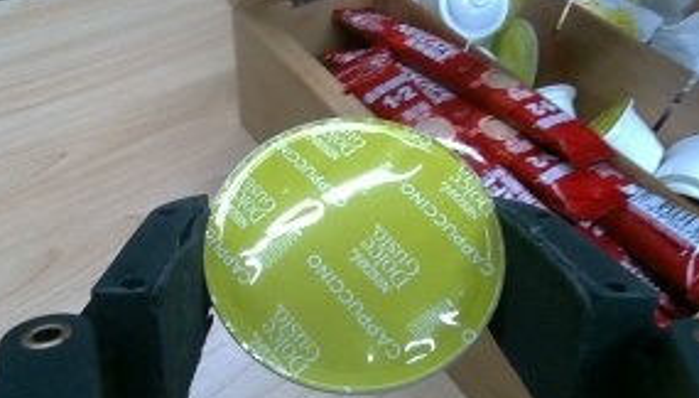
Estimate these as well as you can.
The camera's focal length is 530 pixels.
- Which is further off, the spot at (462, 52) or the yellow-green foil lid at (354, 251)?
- The spot at (462, 52), it's more distant.
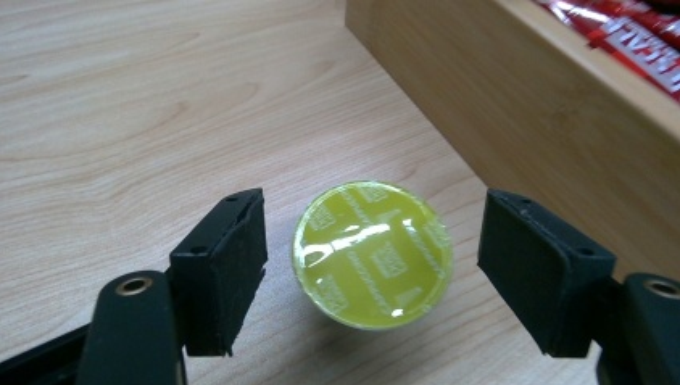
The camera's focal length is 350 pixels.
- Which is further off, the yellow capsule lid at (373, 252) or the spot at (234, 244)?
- The yellow capsule lid at (373, 252), it's more distant.
